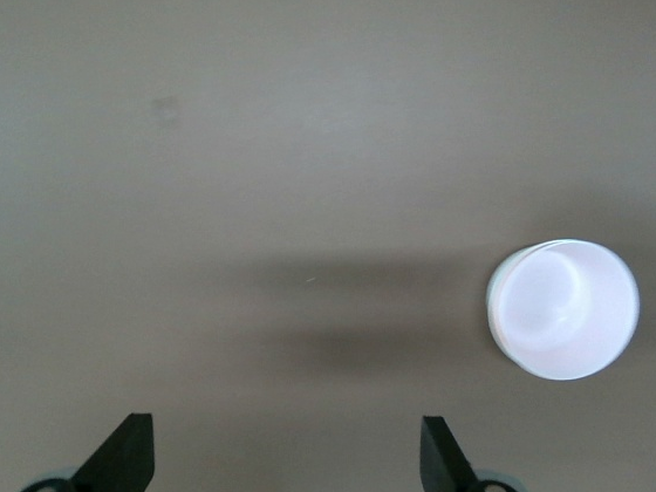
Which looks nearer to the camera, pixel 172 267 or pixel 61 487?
pixel 61 487

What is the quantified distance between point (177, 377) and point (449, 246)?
0.300 meters

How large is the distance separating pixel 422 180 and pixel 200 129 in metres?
0.211

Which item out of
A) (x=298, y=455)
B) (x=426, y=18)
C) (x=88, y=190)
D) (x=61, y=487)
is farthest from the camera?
(x=298, y=455)

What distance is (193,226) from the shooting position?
1.422ft

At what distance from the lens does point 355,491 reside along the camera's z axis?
0.467 m

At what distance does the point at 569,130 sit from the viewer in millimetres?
412

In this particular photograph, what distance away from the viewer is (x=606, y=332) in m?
0.404

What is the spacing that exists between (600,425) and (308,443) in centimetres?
29.2

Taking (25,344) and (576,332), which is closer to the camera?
(576,332)

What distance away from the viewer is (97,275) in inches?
17.43

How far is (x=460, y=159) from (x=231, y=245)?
22.9cm

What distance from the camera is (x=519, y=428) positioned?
453 mm

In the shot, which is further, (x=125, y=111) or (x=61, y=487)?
(x=125, y=111)

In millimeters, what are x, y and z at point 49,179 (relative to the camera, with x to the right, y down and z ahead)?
(-269, -64, 431)

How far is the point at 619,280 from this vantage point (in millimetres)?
392

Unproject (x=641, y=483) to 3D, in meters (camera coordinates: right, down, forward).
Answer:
(0.315, 0.239, 0.457)

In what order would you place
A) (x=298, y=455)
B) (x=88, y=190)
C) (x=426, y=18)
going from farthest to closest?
(x=298, y=455)
(x=88, y=190)
(x=426, y=18)

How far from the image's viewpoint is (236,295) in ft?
1.450

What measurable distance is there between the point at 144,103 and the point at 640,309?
50.4 centimetres

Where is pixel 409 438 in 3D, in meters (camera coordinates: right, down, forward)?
(0.082, 0.195, 0.457)

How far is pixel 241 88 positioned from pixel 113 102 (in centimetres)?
12.3

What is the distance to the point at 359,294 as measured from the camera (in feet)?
1.438
